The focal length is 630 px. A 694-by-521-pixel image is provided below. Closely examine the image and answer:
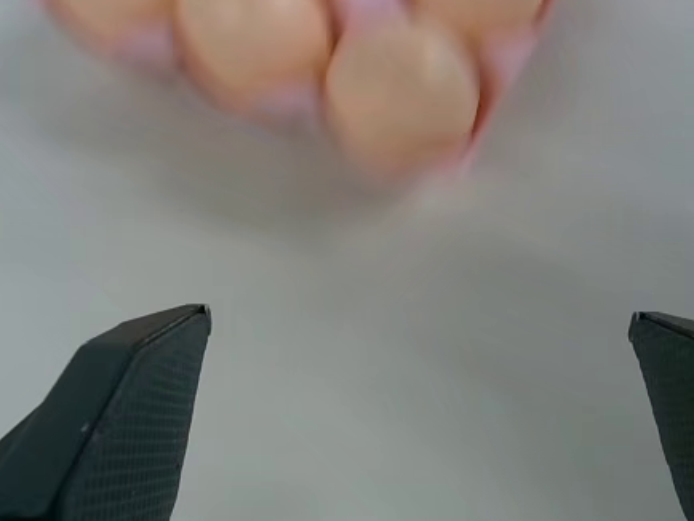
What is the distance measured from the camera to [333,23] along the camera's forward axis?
198 millimetres

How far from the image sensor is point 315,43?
0.194 m

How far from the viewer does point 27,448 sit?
0.062 metres

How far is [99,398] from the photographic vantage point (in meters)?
0.066

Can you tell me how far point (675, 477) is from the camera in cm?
8.6

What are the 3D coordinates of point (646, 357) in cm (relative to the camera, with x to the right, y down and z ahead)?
(4.7, 1.5, 9.6)

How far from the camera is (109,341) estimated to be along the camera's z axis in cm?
7.7

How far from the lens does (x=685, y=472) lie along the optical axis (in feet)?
0.270

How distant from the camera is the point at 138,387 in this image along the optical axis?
7.3 cm

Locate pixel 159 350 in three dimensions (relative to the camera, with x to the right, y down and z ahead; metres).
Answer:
(-0.024, 0.011, 0.080)

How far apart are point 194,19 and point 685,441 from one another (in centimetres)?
17.2

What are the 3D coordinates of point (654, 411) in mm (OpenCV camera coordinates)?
(48, 23, 94)

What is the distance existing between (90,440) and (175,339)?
26 mm

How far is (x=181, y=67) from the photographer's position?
0.684 ft
